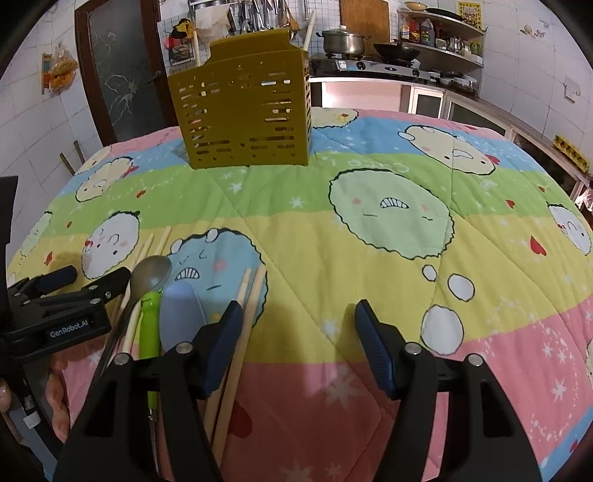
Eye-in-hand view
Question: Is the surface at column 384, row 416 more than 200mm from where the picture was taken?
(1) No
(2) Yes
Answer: (1)

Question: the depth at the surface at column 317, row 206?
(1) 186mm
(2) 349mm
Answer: (1)

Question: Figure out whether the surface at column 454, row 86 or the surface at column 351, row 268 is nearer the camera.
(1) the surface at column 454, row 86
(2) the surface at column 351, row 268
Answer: (2)

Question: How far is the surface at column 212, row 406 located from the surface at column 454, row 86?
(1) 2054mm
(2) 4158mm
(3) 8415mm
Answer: (1)

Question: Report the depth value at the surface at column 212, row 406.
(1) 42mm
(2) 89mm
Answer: (2)

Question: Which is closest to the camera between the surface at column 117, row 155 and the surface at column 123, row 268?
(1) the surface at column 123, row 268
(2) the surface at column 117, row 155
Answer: (1)

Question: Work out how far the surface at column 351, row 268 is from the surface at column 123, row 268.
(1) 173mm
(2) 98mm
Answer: (1)

